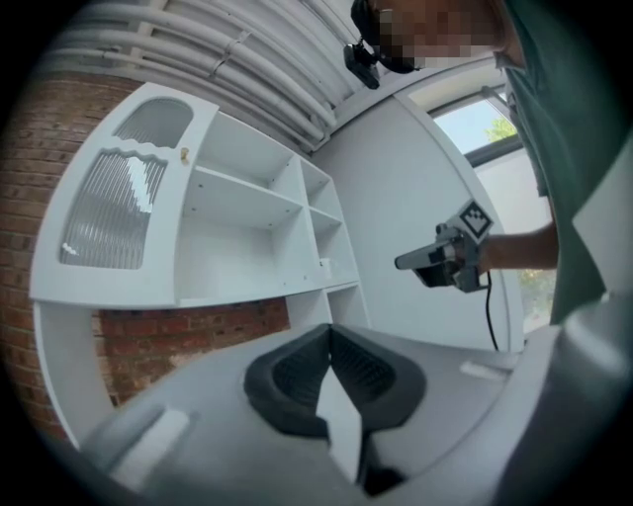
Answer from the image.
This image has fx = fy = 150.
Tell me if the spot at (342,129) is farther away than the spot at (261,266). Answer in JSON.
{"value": true}

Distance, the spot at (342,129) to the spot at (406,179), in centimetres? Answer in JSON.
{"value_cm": 91.1}

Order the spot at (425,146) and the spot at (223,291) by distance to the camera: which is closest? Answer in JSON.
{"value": "spot at (223,291)"}

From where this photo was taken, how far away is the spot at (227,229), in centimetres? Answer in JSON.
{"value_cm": 54.4}

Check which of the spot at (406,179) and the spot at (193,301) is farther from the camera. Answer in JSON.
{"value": "spot at (406,179)"}

